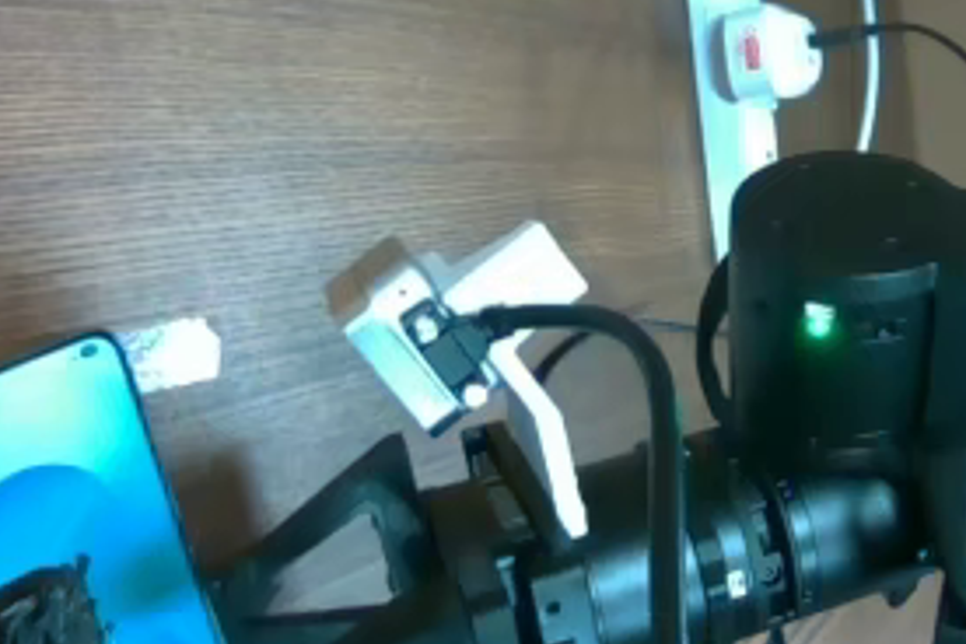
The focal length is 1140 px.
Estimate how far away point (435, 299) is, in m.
0.253
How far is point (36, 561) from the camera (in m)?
0.270
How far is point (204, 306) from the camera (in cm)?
32.9
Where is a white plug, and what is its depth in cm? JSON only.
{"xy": [775, 64], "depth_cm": 58.9}
